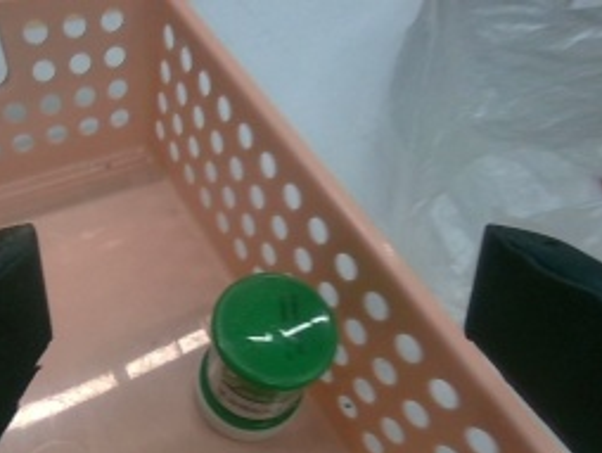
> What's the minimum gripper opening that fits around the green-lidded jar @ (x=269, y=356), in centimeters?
3.3
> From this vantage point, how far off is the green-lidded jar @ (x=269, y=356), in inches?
5.9
